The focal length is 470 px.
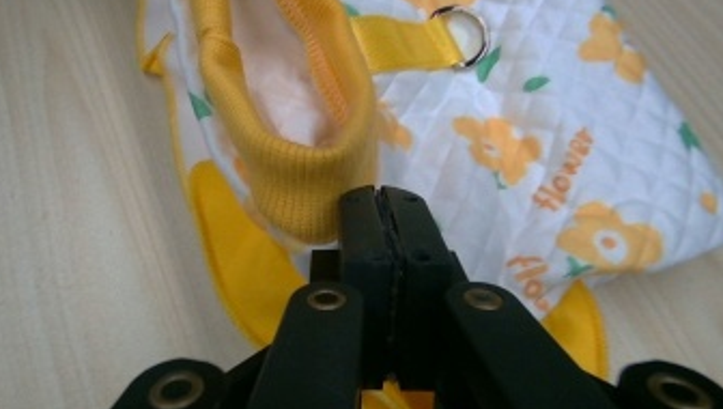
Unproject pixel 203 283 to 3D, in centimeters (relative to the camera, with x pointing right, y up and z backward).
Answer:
(-5.0, -2.5, -14.5)

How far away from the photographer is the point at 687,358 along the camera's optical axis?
0.16 meters

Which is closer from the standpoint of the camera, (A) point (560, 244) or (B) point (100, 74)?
(A) point (560, 244)

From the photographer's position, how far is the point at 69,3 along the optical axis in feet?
0.57

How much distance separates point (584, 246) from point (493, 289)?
8.5cm

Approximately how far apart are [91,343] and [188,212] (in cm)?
4.8

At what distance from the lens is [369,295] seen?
0.251 ft

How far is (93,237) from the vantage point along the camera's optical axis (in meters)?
0.14

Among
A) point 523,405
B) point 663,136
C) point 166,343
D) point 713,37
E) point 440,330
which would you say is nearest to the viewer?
point 523,405

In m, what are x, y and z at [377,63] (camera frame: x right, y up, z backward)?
(0.005, 0.048, -0.159)

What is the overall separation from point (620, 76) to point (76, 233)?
0.617 feet

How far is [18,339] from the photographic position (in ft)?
0.43

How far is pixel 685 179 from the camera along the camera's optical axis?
154 mm

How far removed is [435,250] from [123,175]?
4.74 inches

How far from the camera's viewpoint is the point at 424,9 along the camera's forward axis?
0.574 ft

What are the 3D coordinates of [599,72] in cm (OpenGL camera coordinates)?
(8.1, 4.5, -16.3)

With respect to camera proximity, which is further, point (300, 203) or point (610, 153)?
point (610, 153)

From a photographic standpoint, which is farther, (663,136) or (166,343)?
(663,136)

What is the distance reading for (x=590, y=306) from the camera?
0.15 metres

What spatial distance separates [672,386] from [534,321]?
0.02 metres

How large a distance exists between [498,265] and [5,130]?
6.47 inches

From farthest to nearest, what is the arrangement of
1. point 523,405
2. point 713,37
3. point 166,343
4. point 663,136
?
point 713,37 → point 663,136 → point 166,343 → point 523,405

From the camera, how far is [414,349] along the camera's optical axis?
7.7 cm
